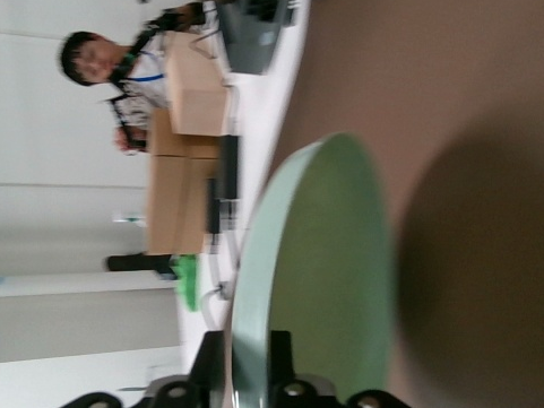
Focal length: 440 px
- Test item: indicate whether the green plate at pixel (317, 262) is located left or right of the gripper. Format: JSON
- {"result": "right"}
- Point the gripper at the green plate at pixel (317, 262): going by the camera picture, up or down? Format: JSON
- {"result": "up"}
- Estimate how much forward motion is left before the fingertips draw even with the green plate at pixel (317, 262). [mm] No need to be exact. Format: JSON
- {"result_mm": 76}
